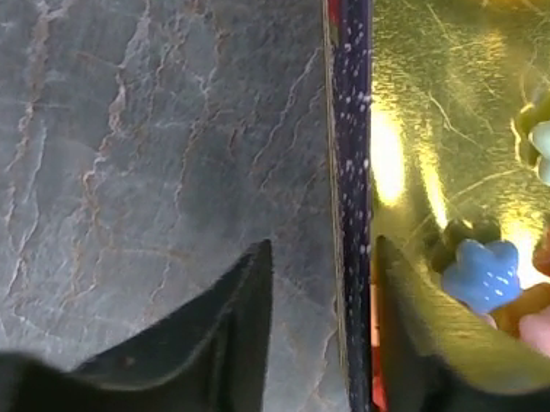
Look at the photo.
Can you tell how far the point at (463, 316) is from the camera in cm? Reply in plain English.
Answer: In this image, the depth of the point at (463, 316) is roughly 9.3 centimeters.
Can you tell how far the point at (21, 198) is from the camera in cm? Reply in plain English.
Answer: In this image, the depth of the point at (21, 198) is roughly 16.4 centimeters.
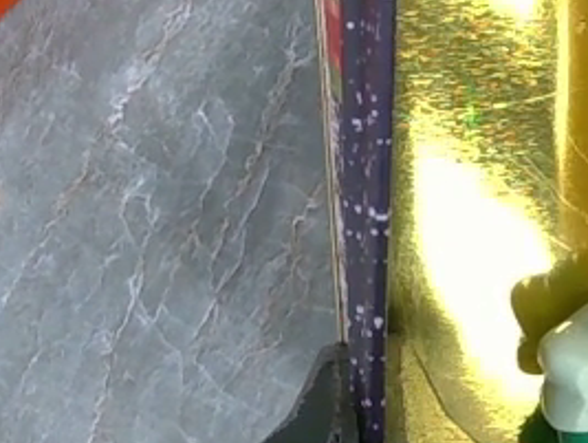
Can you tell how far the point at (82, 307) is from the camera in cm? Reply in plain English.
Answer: In this image, the depth of the point at (82, 307) is roughly 26.0 centimeters.
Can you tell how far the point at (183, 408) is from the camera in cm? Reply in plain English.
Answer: In this image, the depth of the point at (183, 408) is roughly 25.4 centimeters.
